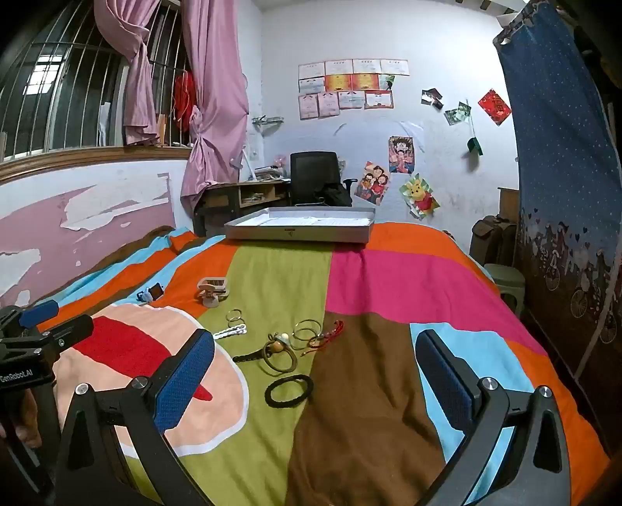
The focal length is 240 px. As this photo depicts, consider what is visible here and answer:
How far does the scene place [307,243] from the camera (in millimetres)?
513

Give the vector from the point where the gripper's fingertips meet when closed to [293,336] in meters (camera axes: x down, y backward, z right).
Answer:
(0.079, -0.229, -0.032)

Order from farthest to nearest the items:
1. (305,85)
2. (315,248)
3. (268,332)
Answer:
(305,85) > (315,248) > (268,332)

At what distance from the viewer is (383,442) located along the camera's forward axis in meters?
0.165

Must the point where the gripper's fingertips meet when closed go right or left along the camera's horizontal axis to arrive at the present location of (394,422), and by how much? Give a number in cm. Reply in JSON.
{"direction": "right", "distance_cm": 8.1}

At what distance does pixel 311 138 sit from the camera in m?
2.205

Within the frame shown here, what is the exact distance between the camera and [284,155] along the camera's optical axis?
233.1cm

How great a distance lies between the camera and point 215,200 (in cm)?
135.9

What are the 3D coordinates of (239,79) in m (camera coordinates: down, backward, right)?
(-1.571, -1.539, -0.635)

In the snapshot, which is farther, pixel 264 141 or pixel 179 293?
pixel 264 141

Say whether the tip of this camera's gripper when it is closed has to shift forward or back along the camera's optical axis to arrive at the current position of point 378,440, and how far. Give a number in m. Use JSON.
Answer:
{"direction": "forward", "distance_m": 0.040}

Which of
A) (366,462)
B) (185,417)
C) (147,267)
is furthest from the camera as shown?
(147,267)

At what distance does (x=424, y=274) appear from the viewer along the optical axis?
0.407 metres

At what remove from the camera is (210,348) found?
0.103m

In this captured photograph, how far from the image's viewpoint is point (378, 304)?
0.365m

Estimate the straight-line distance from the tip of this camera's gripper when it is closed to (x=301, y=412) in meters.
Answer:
0.156

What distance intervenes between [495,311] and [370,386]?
0.273m

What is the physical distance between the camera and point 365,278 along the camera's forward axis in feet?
1.350

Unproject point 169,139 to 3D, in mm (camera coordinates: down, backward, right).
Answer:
(-789, -1178, -922)

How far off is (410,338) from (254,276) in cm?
31.5

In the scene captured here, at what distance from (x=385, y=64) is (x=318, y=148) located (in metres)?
1.218

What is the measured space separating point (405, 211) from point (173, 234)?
2.005 m

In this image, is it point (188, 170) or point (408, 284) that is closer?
point (408, 284)

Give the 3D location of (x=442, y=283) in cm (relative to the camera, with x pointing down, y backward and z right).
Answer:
(3.8, -38.5, 23.4)

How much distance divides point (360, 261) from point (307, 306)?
0.439 ft

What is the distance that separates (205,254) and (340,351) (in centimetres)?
41.9
